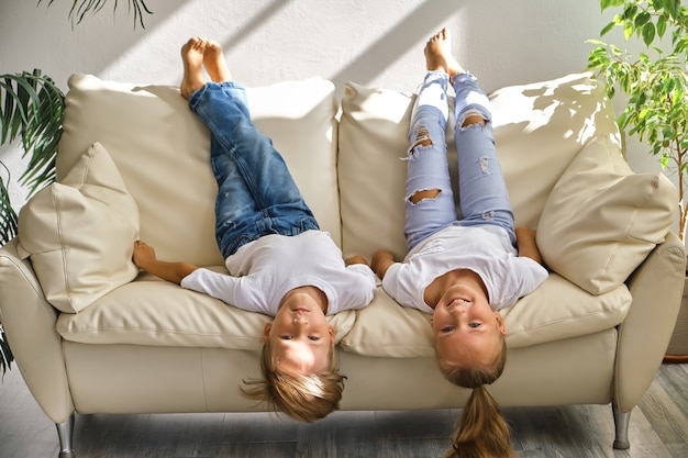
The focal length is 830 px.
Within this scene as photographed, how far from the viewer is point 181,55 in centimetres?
285

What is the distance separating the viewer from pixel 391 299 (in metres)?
2.33

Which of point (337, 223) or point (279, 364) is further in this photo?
point (337, 223)

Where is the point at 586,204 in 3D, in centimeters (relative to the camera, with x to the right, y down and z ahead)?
(68, -7, 233)

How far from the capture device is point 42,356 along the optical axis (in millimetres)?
2221

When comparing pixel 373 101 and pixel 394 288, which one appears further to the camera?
pixel 373 101

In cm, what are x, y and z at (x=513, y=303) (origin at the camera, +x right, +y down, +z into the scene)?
(46, 20, 224)

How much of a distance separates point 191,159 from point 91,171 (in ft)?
1.06

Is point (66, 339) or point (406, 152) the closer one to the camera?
point (66, 339)

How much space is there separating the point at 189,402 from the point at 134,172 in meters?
0.80

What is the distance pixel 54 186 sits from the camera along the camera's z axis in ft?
7.32

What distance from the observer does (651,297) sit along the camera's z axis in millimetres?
2195

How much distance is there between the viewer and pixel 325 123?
277 cm

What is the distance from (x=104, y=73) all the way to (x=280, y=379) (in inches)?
64.7

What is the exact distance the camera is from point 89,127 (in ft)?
8.74

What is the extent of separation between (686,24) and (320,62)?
4.26ft

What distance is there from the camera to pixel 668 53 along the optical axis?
10.5ft

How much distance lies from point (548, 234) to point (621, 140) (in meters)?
0.61

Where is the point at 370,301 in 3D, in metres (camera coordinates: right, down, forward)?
(0.08, 0.20, 2.31)

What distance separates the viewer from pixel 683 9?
2.64m

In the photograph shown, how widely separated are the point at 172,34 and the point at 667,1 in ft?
5.75
